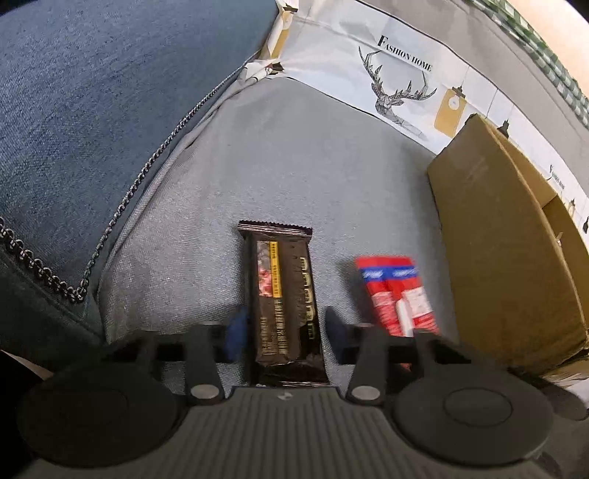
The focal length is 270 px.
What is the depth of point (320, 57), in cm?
46.4
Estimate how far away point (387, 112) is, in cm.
47.7
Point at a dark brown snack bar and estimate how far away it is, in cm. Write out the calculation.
Position in the image: (279, 275)
Edge pixels: (248, 305), (314, 299)
Size in the image = sqrt((314 - 248)^2 + (305 - 299)^2) = 66 px
Physical size: about 3.8 cm
Distance from the camera = focal length * physical size / size in the image = 270 * 3.8 / 66 = 15.5 cm
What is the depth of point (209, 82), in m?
0.231
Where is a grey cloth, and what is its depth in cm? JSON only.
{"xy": [281, 152], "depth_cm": 28.0}
